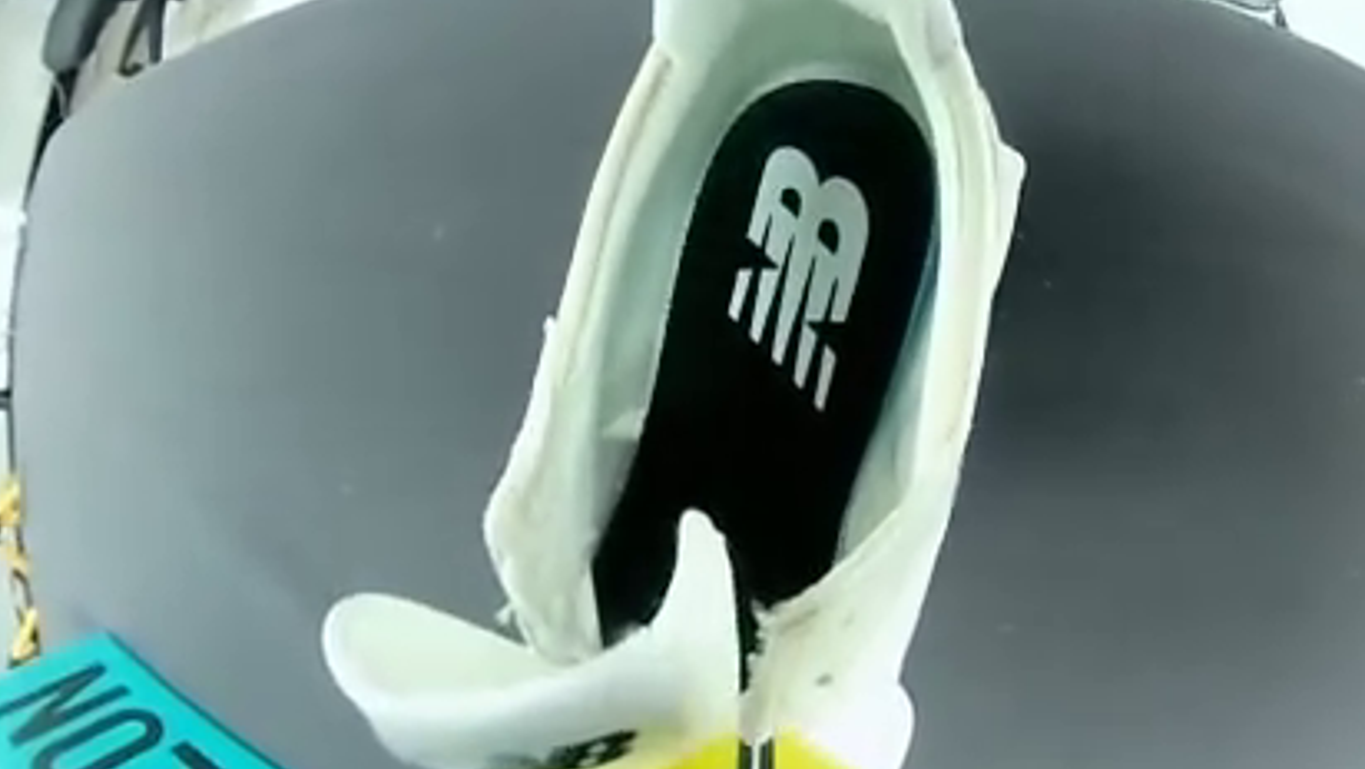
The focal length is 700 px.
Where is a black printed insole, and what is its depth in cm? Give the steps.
Location: (813, 217)
Opposite edges: (662, 342), (882, 404)
Size in the image = sqrt((882 - 662)**2 + (404 - 342)**2) = 229 px
Real size ~ 5.4 cm
Distance = focal length * real size / size in the image = 700 * 5.4 / 229 = 16.5 cm
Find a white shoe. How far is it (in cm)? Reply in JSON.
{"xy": [770, 333], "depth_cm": 16.2}
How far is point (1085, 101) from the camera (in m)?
0.172
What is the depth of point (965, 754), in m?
0.213
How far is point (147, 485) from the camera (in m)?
0.300
